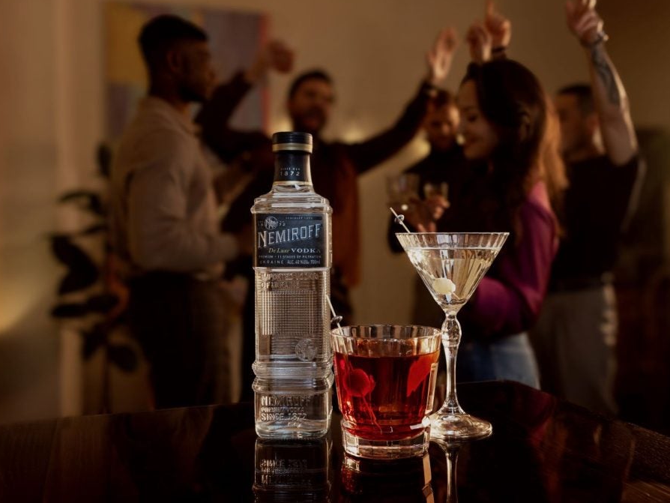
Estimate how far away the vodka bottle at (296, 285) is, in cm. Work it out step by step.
Opposite edges: (292, 132), (290, 440)
Real size ≈ 32.0 cm
Apparent size = √((292 - 290)² + (440 - 132)²) = 308 px
Focal length ≈ 740 px
Depth = focal length × real size / apparent size = 740 × 32.0 / 308 = 76.9 cm
